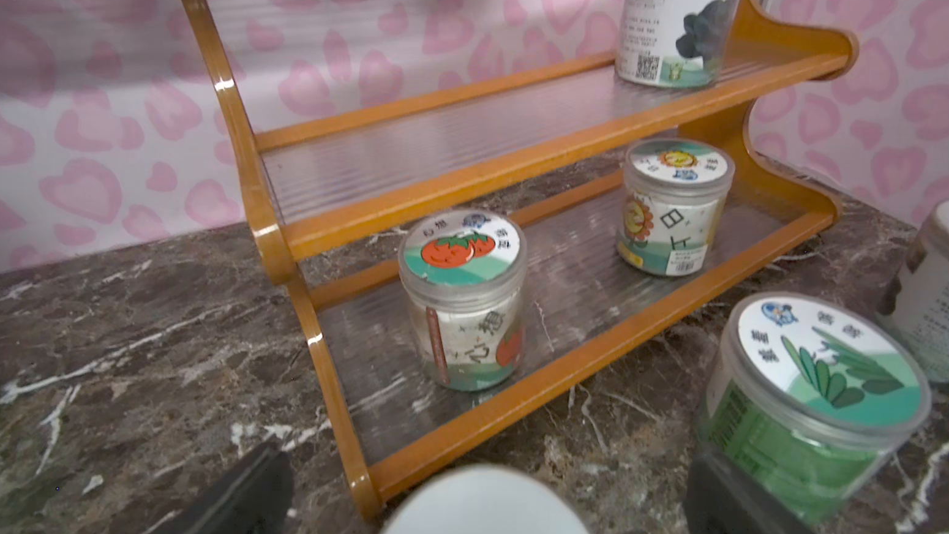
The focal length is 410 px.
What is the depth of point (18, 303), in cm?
40.2
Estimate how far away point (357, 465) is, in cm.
22.3
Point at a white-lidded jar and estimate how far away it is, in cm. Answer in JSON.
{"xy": [485, 532], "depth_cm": 14.3}
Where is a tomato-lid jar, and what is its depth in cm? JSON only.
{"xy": [462, 302], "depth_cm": 23.7}
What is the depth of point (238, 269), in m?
0.426
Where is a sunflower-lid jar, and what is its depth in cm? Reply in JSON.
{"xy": [672, 207], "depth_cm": 33.0}
